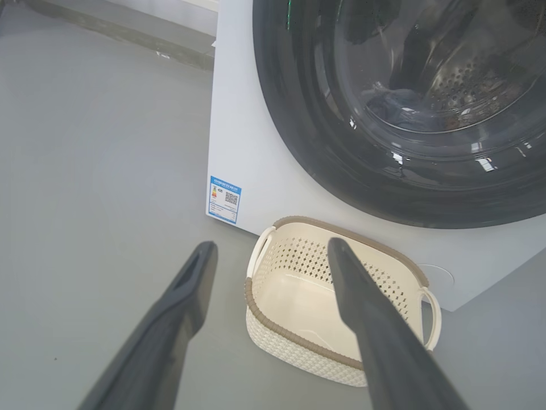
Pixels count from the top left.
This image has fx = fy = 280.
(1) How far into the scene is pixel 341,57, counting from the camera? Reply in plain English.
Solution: In camera coordinates, pixel 341,57 has a depth of 33.4 centimeters.
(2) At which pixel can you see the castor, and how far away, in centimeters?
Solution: I don't see any castor in this image.
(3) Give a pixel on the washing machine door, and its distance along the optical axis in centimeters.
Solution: 292,131, 36.6 centimeters
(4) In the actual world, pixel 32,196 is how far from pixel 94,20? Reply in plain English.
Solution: distance from pixel 32,196 to pixel 94,20 is roughly 87.1 centimeters
